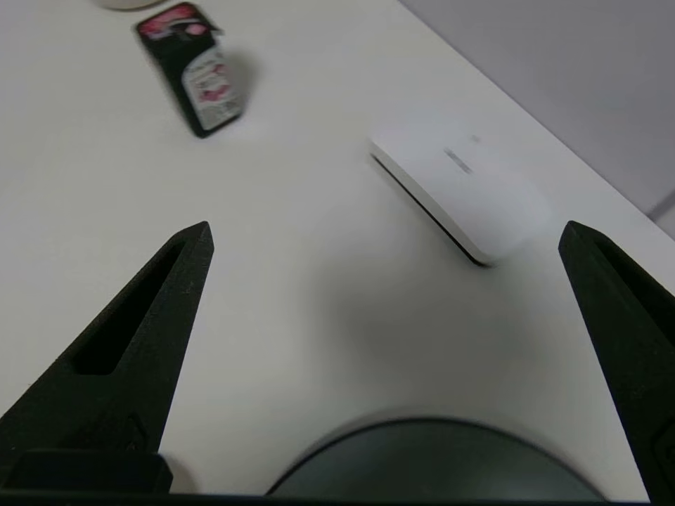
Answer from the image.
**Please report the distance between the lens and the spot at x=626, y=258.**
It's about 10.6 cm away.

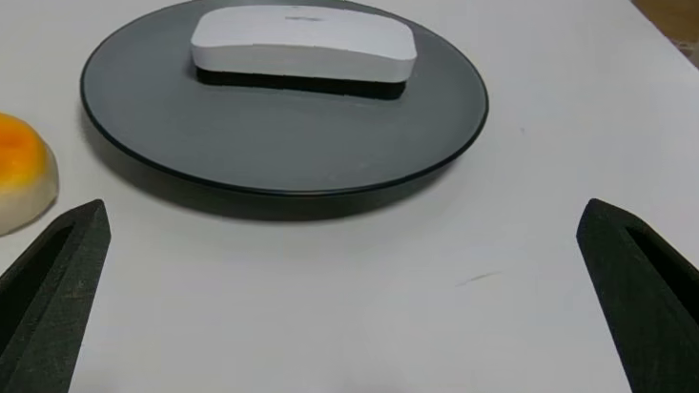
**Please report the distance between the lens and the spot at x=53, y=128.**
It's about 33.8 cm away.

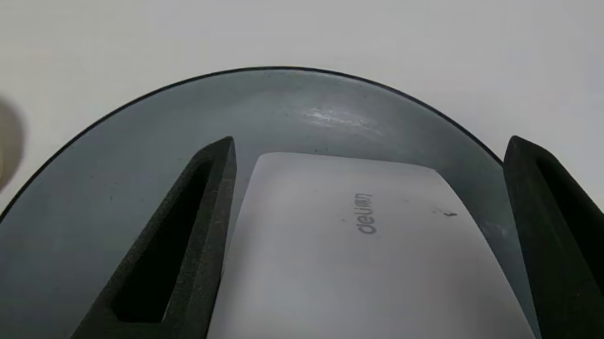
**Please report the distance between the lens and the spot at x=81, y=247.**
It's about 21.7 cm away.

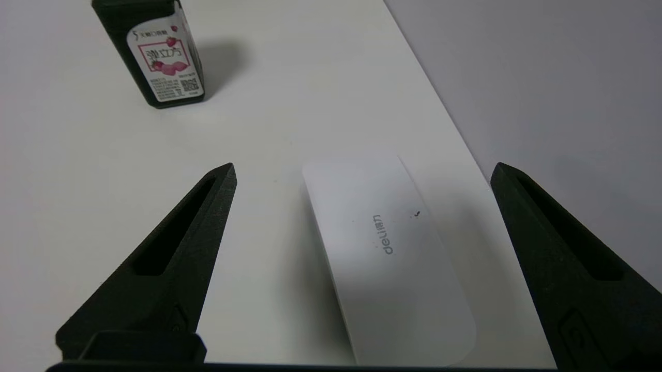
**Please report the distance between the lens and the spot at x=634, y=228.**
It's about 16.2 cm away.

